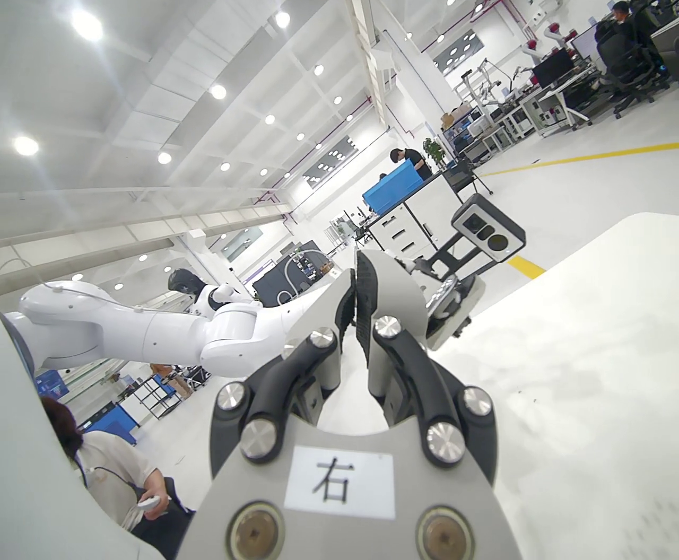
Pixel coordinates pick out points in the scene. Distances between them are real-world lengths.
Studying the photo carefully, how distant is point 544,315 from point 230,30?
3.926 m

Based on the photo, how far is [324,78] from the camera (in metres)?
4.642

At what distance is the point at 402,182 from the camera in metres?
2.074

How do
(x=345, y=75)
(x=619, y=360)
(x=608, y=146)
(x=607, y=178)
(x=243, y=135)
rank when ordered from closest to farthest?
(x=619, y=360)
(x=607, y=178)
(x=608, y=146)
(x=243, y=135)
(x=345, y=75)

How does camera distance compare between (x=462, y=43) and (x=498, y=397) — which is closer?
(x=498, y=397)

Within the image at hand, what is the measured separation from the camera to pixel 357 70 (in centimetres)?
505.1

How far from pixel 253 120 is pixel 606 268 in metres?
5.160

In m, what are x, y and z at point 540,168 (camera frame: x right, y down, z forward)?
(2.624, -1.348, 3.248)

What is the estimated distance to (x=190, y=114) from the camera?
3374 millimetres

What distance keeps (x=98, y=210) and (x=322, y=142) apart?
4.804 meters

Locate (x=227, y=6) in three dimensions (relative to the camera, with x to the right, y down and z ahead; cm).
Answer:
(-124.8, -277.9, 238.5)

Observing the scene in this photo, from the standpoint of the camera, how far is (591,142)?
2704mm

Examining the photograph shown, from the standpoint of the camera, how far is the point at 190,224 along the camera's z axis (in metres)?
5.237

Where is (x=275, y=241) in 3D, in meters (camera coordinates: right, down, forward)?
(-1.669, -0.677, 6.058)

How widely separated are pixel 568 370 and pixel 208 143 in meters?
5.096

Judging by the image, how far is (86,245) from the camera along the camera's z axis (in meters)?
3.474

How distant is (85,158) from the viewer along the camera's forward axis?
281.3cm

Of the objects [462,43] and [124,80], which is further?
[462,43]

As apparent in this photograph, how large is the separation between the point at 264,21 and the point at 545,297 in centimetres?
403.8

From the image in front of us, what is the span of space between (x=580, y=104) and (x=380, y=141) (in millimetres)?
3650

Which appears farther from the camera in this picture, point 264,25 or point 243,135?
point 243,135

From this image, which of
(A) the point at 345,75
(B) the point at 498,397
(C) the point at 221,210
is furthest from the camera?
(C) the point at 221,210

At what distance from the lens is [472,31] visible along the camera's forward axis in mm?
5214
